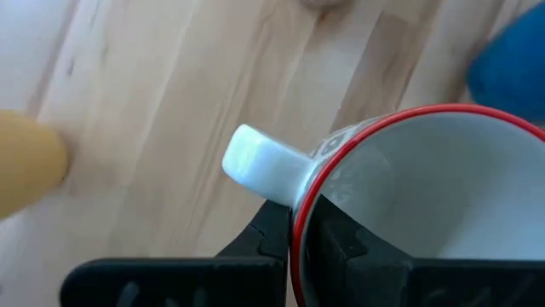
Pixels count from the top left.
Is the point at (41, 182) located more distant from the camera compared to the lattice mug at (409, 188)? Answer: yes
Is the point at (230, 206) located more distant from the camera compared to the point at (530, 226)? Answer: yes
Is the point at (121, 248) located more distant from the camera compared to the point at (305, 179)? Answer: yes
